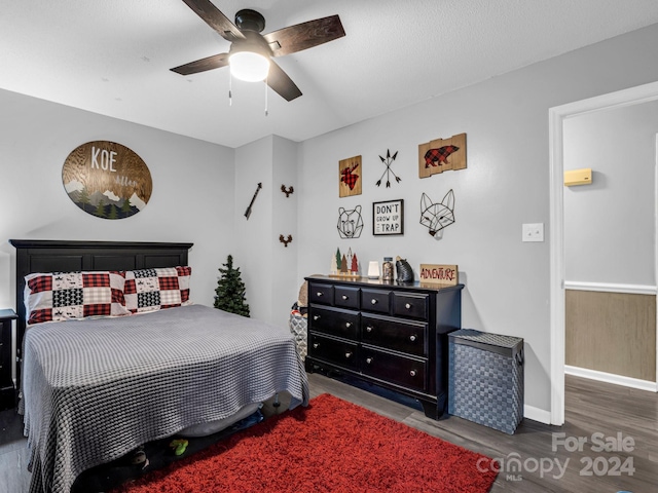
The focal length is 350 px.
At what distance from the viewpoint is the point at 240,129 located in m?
3.90

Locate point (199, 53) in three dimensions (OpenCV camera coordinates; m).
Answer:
(-0.88, -1.31, 2.38)

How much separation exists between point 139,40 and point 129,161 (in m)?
1.72

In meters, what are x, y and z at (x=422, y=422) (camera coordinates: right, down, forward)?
(0.65, 1.24, 2.46)

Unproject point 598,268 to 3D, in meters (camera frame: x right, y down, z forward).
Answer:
(2.57, 0.21, 3.34)

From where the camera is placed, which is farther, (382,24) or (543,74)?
(543,74)

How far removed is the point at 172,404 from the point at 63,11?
2.25 metres

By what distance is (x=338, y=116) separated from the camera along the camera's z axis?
351 centimetres

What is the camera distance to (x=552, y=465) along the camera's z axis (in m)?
1.96

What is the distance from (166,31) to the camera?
212 centimetres

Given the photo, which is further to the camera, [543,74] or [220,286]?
[220,286]

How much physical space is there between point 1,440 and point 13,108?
259cm

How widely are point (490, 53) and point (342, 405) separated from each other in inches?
108

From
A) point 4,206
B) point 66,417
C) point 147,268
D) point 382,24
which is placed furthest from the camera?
point 147,268

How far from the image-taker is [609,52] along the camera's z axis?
88.0 inches

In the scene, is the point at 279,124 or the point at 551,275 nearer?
the point at 551,275

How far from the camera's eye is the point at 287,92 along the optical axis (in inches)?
97.3

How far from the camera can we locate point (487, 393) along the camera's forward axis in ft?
7.81

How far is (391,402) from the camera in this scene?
2.78 m

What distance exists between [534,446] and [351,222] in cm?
239

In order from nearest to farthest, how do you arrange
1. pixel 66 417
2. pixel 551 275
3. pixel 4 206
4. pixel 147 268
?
pixel 66 417
pixel 551 275
pixel 4 206
pixel 147 268

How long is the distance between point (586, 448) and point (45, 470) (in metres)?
2.85

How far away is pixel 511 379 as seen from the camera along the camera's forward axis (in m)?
2.29
